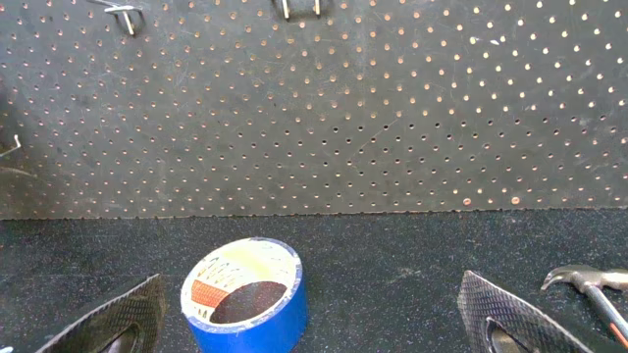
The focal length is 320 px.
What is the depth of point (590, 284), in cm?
24.6
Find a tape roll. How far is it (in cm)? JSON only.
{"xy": [242, 290], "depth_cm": 28.8}
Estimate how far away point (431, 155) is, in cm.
33.2
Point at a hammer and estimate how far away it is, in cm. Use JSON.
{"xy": [590, 279], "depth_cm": 25.0}
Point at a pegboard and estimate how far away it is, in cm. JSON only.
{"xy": [391, 106], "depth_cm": 31.3}
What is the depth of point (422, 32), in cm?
28.0
